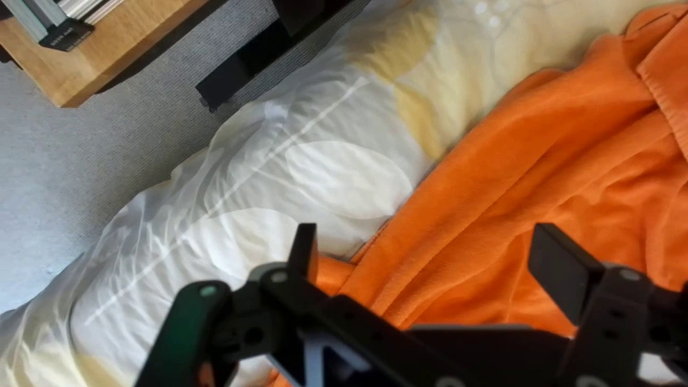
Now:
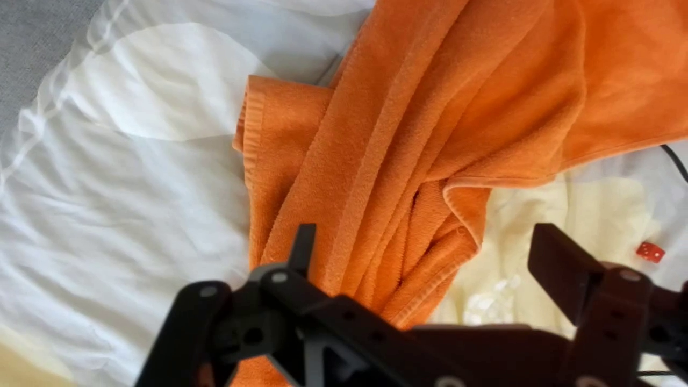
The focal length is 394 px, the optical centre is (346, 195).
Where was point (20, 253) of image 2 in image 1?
[135, 326]
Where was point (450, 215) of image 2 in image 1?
hidden
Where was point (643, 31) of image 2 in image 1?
hidden
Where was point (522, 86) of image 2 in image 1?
[473, 297]
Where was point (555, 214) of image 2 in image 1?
hidden
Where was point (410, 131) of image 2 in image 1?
[396, 312]
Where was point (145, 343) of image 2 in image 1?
out of view
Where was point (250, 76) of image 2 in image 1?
hidden
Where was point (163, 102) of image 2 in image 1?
[244, 254]
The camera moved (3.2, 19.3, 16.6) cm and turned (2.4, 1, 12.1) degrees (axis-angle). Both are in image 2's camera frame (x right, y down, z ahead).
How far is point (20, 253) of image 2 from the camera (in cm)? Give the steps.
Same point in image 1: (135, 326)
Lens distortion: small
Corrected for the turn = (135, 326) rotated by (-2.4, -1, -12.1) degrees = (157, 389)
Disparity in x = 157 - 20 = 137 px
Pixels from centre = 157 - 346 = -189 px
Depth = (focal length × move right - pixels from centre × move ahead) / disparity = (394 × 3.2 - (-189) × 16.6) / 137 = (1260.8 - (-3137.4)) / 137 = 4398.2 / 137 = 32.1 cm
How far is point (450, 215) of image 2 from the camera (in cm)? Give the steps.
Same point in image 1: hidden, so can't triangulate
Depth by eye ≈ 33.4 cm
